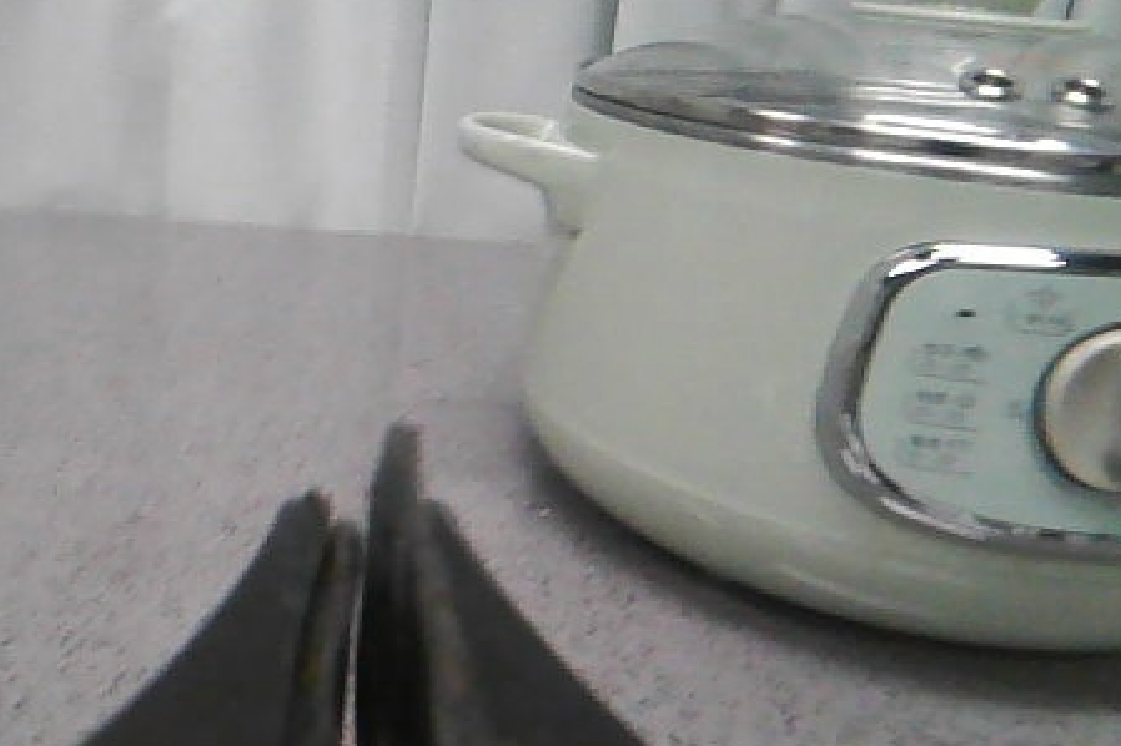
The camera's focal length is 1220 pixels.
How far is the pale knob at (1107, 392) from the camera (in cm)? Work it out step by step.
Actual size ≈ 3.7 cm
Edges: (1107, 330), (1107, 490)
Size in the image = 490 - 330 = 160 px
Depth = focal length × actual size / size in the image = 1220 × 3.7 / 160 = 28.2 cm
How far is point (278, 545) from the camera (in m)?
0.11
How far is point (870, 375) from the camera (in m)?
0.30
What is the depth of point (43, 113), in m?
0.76
